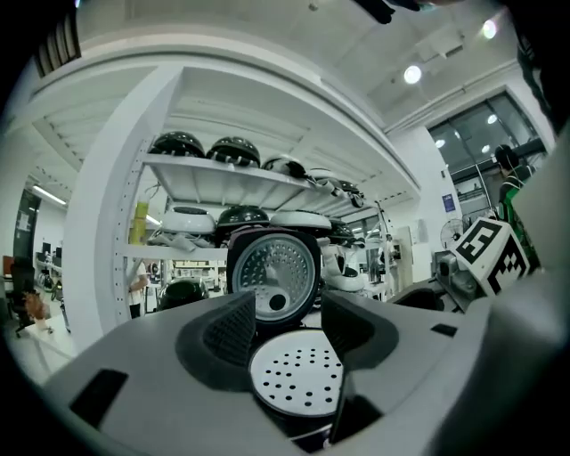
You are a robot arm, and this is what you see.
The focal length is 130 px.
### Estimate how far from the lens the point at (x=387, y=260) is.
That's 1.20 m.

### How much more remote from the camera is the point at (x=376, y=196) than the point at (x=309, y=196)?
The point at (x=376, y=196) is farther by 2.60 m.

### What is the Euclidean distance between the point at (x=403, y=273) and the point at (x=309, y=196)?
My estimate is 3.90 m.

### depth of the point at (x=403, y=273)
About 2.92 m from the camera.

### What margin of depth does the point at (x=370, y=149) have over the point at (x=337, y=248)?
Close to 0.64 m.

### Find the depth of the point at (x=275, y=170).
Roughly 0.79 m.

